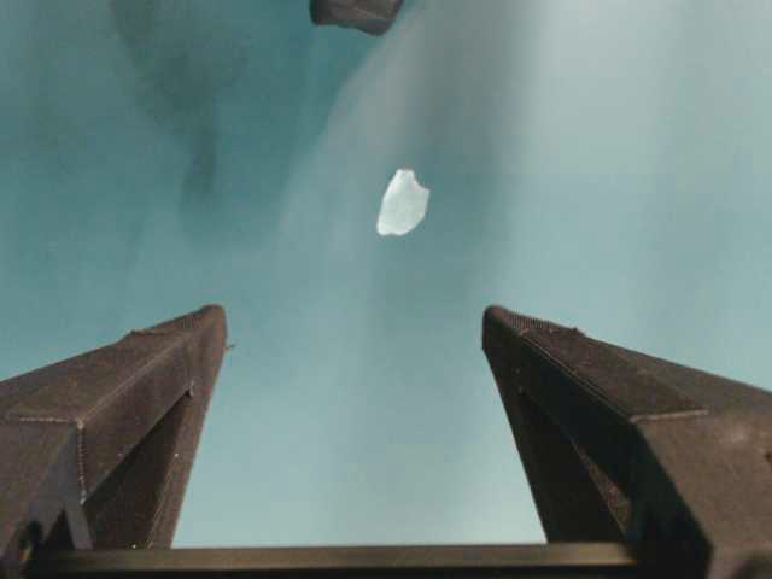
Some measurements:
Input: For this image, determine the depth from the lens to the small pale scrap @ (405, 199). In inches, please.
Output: The camera is 8.0 inches from the small pale scrap @ (405, 199).
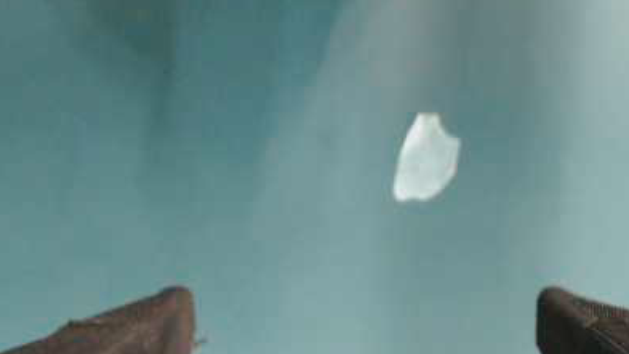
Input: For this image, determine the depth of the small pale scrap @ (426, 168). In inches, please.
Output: The camera is 8.2 inches from the small pale scrap @ (426, 168).
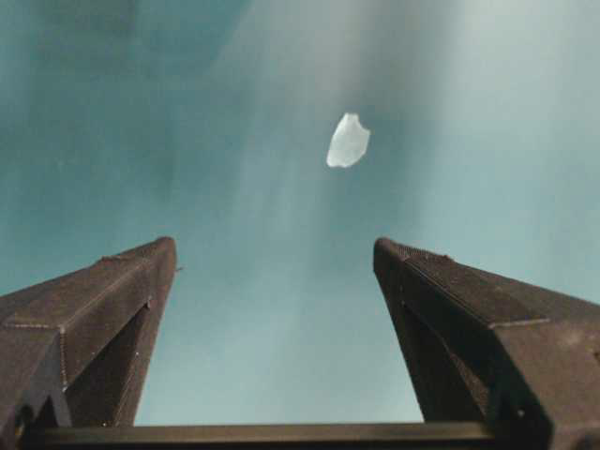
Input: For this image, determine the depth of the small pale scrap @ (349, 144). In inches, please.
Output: The camera is 7.6 inches from the small pale scrap @ (349, 144).
